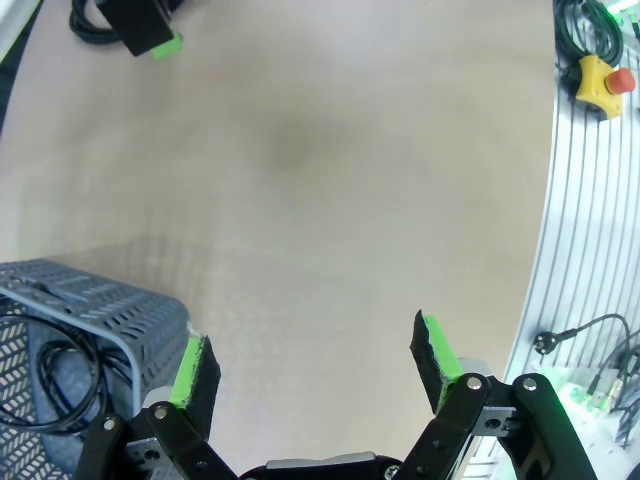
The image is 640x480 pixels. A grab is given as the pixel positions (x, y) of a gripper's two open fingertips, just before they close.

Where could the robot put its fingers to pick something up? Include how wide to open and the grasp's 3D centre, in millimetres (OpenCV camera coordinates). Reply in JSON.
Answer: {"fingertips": [[528, 349], [572, 327]], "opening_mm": 87, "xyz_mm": [345, 139, 459]}

